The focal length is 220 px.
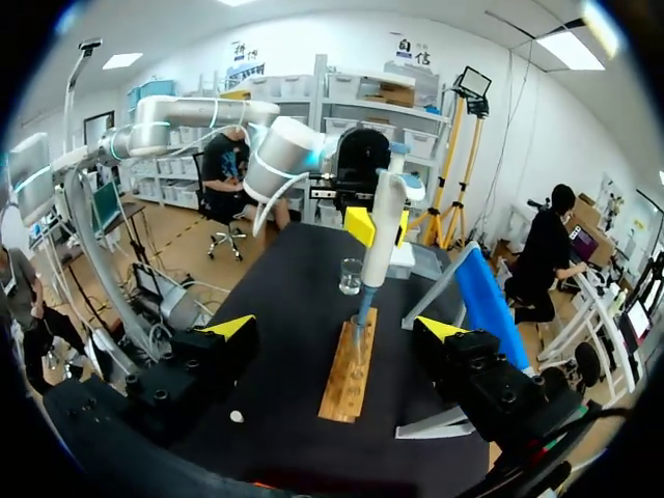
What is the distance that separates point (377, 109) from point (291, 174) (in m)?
1.981

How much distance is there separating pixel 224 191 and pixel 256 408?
1.578 metres

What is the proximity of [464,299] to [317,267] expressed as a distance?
0.466 metres

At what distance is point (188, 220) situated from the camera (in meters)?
2.358

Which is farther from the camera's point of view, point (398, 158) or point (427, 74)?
point (427, 74)

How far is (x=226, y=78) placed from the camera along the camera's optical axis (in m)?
1.960

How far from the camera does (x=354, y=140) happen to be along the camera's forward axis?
0.811 feet

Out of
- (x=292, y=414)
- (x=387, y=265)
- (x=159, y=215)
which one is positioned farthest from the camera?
(x=159, y=215)

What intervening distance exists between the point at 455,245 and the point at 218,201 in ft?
8.310

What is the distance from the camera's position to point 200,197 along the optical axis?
1569mm

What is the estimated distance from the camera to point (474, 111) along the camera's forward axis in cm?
143.7

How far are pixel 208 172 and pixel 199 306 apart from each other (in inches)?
39.11

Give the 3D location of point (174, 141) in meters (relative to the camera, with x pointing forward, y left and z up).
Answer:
(2.076, 2.132, 1.328)

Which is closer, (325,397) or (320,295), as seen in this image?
(325,397)

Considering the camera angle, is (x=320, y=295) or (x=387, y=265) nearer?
(x=387, y=265)

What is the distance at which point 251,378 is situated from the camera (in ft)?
1.188

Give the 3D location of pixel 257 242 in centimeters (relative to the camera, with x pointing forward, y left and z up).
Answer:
(211.7, 79.4, 0.1)

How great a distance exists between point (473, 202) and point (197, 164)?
2873mm

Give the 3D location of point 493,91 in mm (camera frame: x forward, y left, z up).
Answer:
(1497, -1726, 1655)

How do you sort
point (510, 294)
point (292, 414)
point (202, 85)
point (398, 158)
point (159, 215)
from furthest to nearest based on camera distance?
point (159, 215) → point (202, 85) → point (510, 294) → point (292, 414) → point (398, 158)

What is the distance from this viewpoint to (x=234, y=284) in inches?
62.28

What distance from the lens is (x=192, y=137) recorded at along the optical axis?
6.469ft

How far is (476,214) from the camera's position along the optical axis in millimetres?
2252
